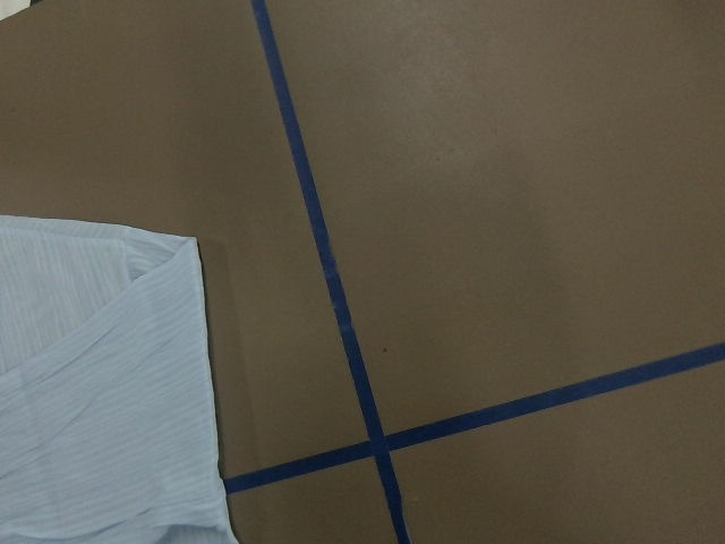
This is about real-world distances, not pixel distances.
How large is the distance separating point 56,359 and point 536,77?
388 mm

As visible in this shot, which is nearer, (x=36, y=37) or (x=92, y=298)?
(x=92, y=298)

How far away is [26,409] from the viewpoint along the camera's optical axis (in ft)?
1.24

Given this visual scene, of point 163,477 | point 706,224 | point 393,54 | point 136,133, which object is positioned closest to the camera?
point 706,224

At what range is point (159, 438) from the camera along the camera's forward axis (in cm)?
35.0

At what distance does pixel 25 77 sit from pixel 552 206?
1.353 feet

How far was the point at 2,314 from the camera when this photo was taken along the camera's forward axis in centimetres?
39.4

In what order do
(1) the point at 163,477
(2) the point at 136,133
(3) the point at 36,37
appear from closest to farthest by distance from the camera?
(1) the point at 163,477, (2) the point at 136,133, (3) the point at 36,37

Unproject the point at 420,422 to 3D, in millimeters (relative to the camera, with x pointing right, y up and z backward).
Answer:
(36, -96, -332)

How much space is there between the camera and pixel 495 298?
0.33m

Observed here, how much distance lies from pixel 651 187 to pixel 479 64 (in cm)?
13.5

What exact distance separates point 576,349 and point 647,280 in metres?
0.06

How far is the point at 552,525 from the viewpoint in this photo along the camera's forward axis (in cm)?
31.2

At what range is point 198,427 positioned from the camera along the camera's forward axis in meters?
0.34

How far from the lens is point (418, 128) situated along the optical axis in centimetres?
35.2

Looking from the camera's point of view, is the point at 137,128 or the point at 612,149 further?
the point at 137,128

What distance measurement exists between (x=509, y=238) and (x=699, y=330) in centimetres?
12.2

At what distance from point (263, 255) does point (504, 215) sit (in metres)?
0.16

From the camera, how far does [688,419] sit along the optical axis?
1.001 ft

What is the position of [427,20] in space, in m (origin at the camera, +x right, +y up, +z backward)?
(0.044, 0.171, -0.360)

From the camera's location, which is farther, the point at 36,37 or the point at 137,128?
the point at 36,37

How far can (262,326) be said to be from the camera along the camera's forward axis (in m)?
0.36

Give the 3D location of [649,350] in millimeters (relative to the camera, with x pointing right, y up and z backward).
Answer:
(171, -48, -313)
